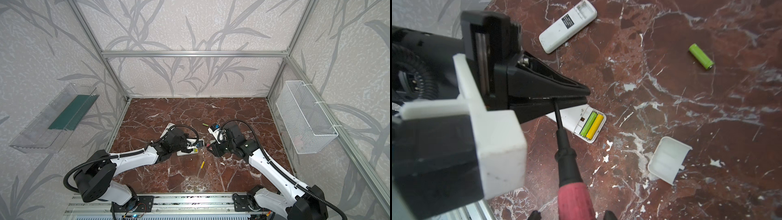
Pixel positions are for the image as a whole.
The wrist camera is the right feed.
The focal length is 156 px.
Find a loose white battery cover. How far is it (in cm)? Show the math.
Location: (668, 159)
Endpoints: (659, 177), (679, 141)
Apparent size = sqrt((679 - 659)^2 + (177 - 141)^2) = 41 px
True size ≈ 5.7 cm
Distance from the camera = focal length * true size / apparent size = 156 * 5.7 / 41 = 21.7 cm
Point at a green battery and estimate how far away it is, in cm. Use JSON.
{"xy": [588, 125], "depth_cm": 26.8}
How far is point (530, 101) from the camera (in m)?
0.14
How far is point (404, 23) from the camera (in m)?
0.47
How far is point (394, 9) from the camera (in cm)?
44.4
